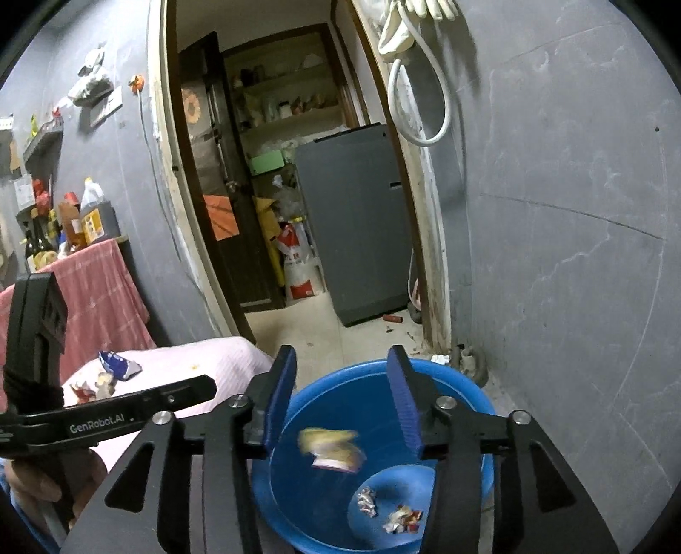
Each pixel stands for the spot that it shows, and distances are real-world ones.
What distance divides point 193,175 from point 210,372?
0.723 m

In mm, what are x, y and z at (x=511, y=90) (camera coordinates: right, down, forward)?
(340, -378, 319)

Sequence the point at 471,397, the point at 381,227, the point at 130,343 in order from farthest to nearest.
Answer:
the point at 381,227 → the point at 130,343 → the point at 471,397

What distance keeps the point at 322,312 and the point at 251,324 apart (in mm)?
473

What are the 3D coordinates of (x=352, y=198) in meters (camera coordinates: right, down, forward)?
(0.059, -0.354, 1.042)

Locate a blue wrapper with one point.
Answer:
(116, 365)

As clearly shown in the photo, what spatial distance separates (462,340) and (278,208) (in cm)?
135.7

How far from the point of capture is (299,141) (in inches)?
68.74

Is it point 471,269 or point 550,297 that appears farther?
point 471,269

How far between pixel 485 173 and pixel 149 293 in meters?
1.077

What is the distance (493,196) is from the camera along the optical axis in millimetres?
538

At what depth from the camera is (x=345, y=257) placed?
1.125 meters

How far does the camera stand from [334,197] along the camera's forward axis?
1.031 meters

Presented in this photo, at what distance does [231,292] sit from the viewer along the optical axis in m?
0.874

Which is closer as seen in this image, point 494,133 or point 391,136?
point 494,133

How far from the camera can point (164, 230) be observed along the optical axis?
67.0 centimetres

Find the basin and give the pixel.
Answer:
(430, 369)

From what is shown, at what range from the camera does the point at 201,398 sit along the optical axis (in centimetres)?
15.1

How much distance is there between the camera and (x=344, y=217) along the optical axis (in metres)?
1.065
